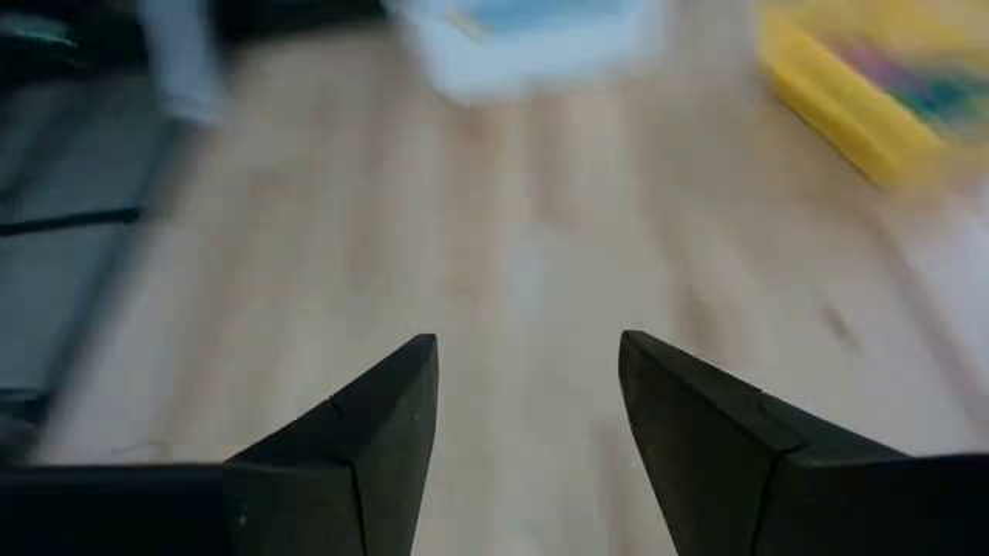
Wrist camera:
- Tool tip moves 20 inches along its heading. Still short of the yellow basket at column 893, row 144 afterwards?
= no
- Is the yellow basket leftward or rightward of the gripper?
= right
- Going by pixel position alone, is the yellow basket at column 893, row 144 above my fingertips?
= yes
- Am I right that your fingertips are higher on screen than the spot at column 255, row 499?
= yes
